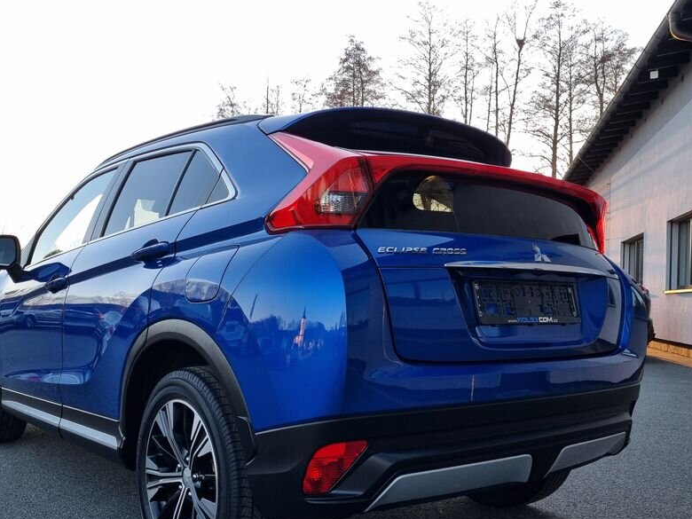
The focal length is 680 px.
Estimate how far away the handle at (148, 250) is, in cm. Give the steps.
Edges: (134, 261), (169, 242)
True size ≈ 13.0 cm
Size in pixels = sqrt((169 - 134)^2 + (261 - 242)^2) = 40 px
Distance = focal length * true size / size in pixels = 680 * 13.0 / 40 = 221.0 cm
